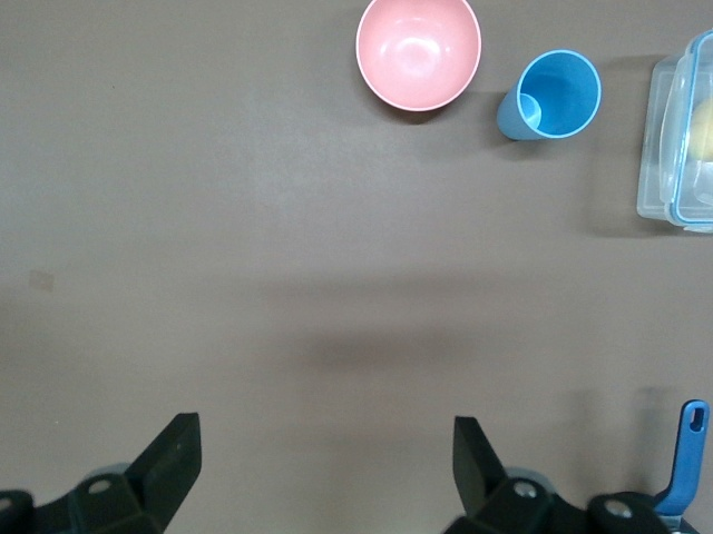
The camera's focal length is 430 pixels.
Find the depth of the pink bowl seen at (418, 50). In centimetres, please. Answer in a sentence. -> The pink bowl seen at (418, 50) lies at roughly 50.1 cm from the camera.
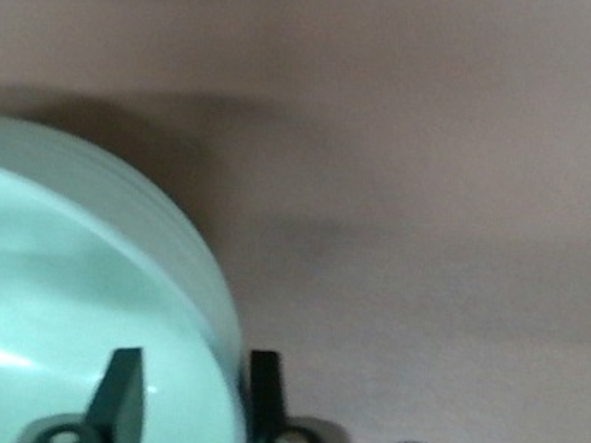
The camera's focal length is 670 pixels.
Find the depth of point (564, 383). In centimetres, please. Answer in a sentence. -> Point (564, 383) lies at roughly 21.5 cm from the camera.
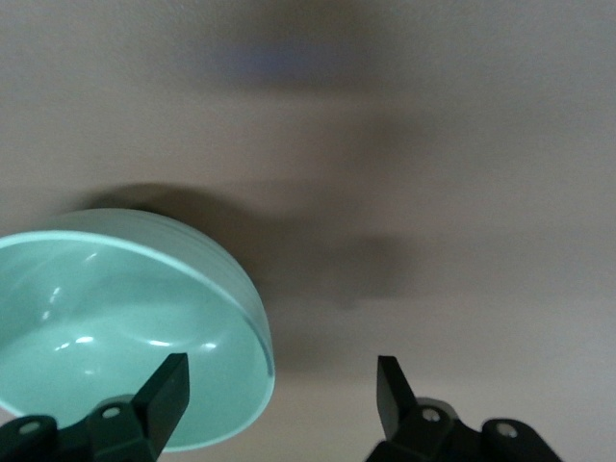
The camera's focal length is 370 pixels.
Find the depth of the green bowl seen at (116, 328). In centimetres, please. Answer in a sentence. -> The green bowl seen at (116, 328) lies at roughly 20.3 cm from the camera.
